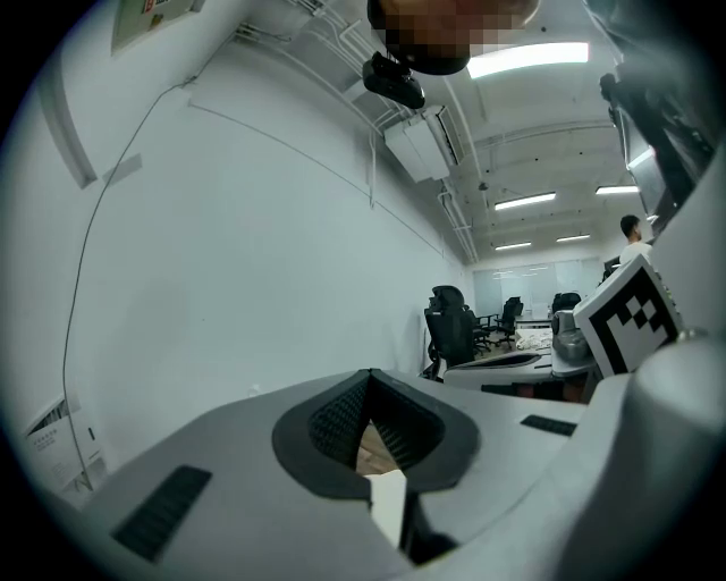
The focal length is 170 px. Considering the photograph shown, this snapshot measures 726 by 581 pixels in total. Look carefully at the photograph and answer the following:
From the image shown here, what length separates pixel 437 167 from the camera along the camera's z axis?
1776 millimetres

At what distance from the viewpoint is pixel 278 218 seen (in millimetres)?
834

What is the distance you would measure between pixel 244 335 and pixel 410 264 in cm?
181.0

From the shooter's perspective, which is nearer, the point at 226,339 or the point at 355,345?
the point at 226,339

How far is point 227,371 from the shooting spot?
0.59m

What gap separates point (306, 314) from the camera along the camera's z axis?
3.089ft

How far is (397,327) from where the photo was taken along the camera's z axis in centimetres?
170.1

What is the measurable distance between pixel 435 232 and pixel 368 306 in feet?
7.98

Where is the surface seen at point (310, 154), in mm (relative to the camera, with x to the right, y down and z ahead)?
(-383, -940, 992)

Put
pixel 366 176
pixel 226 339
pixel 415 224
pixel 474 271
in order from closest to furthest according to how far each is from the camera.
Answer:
1. pixel 226 339
2. pixel 366 176
3. pixel 415 224
4. pixel 474 271

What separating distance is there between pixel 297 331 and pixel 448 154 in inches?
95.00

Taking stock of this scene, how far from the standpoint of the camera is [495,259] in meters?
5.39

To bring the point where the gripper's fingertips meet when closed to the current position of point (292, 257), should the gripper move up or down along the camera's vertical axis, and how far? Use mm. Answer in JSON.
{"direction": "up", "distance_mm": 227}

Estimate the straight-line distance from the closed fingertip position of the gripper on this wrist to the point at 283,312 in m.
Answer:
0.84

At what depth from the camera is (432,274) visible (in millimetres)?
2663

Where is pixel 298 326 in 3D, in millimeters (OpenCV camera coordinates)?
(-363, 208, 896)

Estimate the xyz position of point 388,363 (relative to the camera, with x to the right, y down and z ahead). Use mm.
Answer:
(224, 713, 1536)

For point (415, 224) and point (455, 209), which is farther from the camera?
point (455, 209)

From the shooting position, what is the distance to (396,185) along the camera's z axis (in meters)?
1.95

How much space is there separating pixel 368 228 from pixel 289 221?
2.382ft

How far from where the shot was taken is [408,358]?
1.85m

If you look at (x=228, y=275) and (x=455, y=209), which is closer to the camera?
(x=228, y=275)

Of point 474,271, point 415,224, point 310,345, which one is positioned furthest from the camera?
point 474,271

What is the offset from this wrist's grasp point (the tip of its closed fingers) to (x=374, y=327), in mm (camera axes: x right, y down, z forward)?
(77, 274, 1307)

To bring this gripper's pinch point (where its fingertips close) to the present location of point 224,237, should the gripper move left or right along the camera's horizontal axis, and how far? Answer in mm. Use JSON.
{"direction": "left", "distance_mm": 637}

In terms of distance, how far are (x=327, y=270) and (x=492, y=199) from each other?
14.349 ft

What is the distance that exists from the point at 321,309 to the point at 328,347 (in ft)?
0.82
